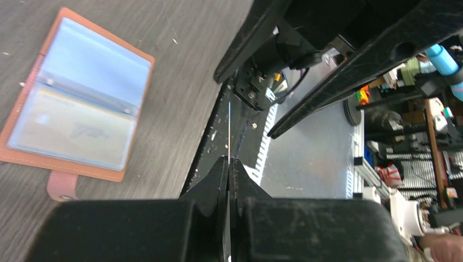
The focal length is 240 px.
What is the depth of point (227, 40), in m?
0.416
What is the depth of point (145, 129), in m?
0.281
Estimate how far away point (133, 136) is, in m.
0.268
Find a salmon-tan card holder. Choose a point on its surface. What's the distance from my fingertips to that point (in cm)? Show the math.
Where the fingertips would meet: pixel (226, 160), depth: about 14.9 cm
Salmon-tan card holder: pixel (82, 109), depth: about 23.1 cm
Ahead = object depth - fingertip depth = 23.1 - 14.9 = 8.2 cm
Right of the fingertips: about -14.4 cm
Down from the fingertips: about -4.0 cm
Straight-line distance = sqrt(ahead^2 + right^2 + down^2) = sqrt(8.2^2 + (-14.4)^2 + (-4.0)^2) = 17.0 cm
